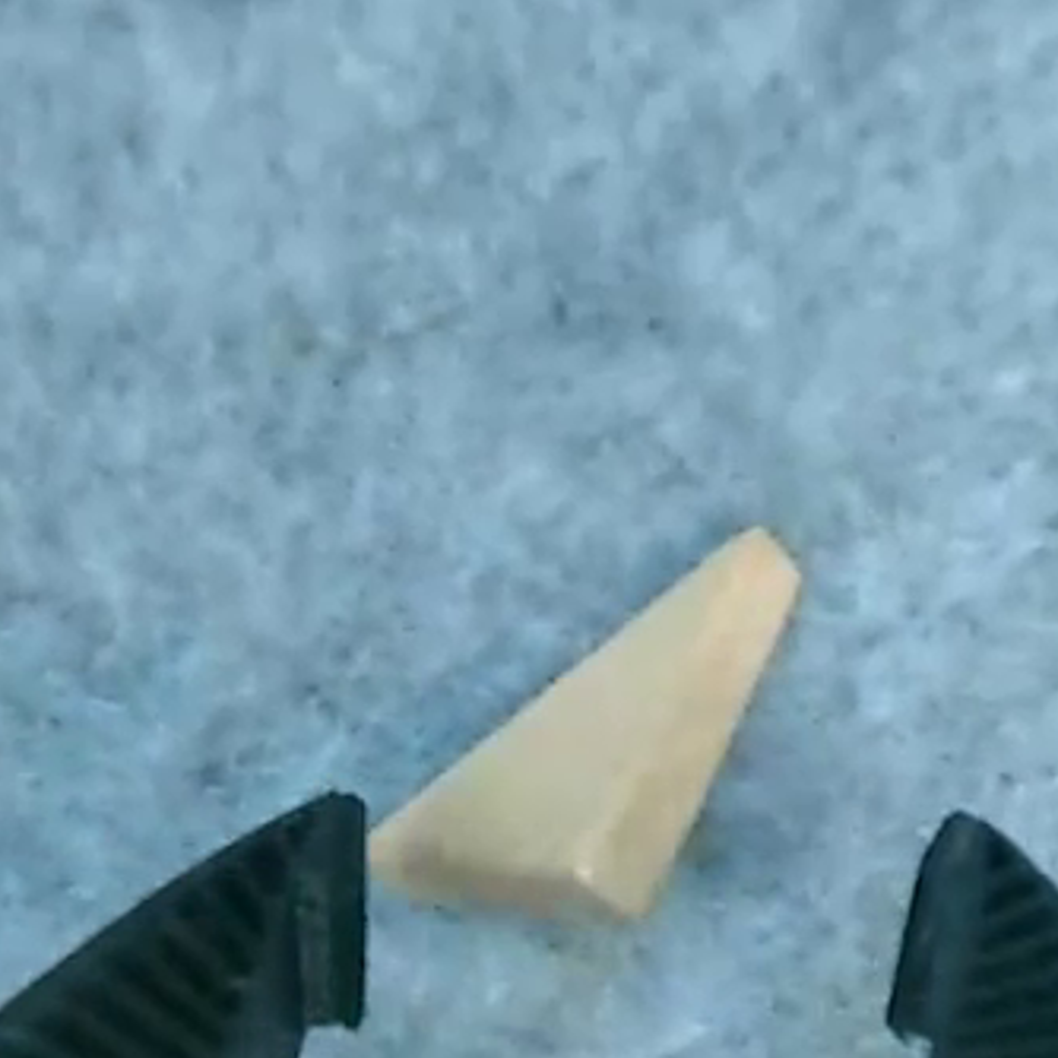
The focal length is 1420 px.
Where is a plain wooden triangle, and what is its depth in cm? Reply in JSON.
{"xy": [609, 742], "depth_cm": 11.7}
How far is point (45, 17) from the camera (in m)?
0.107
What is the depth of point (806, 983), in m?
0.140
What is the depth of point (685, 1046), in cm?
14.3
